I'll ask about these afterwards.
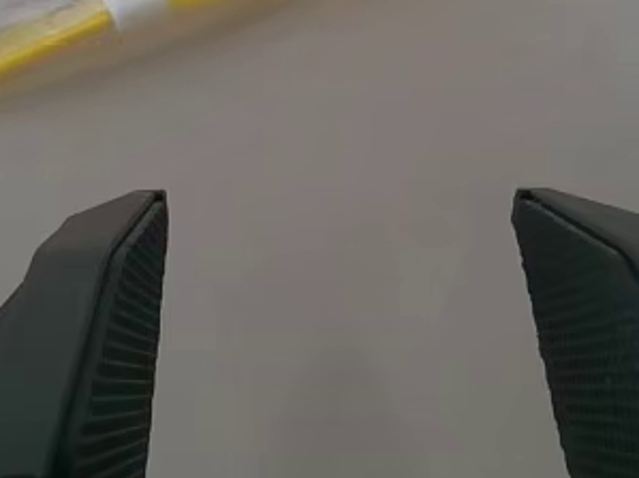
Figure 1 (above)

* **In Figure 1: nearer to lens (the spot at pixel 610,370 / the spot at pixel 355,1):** spot at pixel 610,370
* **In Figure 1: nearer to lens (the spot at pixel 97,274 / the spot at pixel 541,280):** spot at pixel 97,274
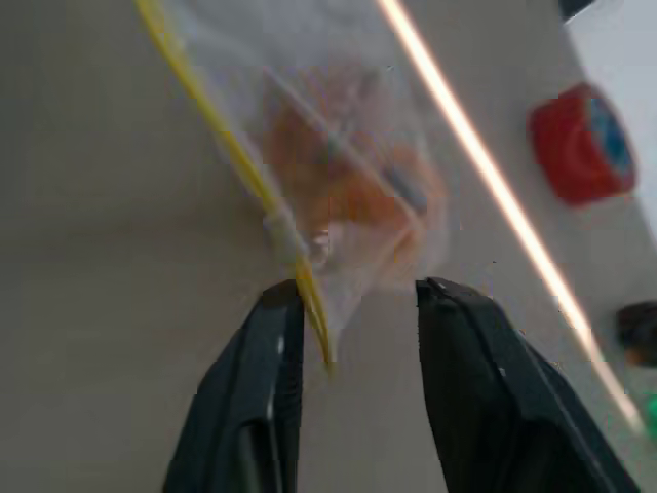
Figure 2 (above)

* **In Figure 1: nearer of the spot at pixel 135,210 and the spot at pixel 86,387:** spot at pixel 86,387
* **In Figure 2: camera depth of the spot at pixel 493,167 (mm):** 349
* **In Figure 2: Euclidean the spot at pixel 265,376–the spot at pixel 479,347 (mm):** 35
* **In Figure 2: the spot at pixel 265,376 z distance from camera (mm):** 63
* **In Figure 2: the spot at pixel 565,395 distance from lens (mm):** 60
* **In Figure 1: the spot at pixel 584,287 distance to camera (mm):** 87
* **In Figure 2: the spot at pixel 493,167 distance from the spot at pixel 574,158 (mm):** 88
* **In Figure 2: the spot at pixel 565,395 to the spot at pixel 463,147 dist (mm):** 296
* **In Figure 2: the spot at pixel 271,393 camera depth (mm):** 61
